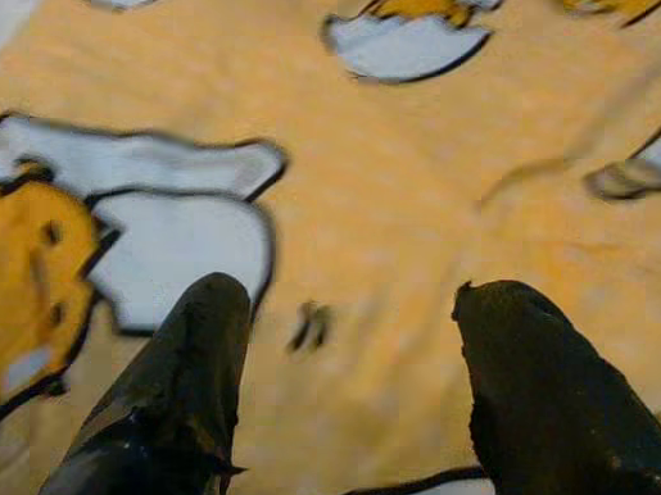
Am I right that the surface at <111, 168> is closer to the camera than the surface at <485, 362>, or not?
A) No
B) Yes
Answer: A
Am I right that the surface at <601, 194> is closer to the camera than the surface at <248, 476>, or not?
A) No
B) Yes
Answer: A
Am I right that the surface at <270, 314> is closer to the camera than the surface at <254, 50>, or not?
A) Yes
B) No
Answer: A
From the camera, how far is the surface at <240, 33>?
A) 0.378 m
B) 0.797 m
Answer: A
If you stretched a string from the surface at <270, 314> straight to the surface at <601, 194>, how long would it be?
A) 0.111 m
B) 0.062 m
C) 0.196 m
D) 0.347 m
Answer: C
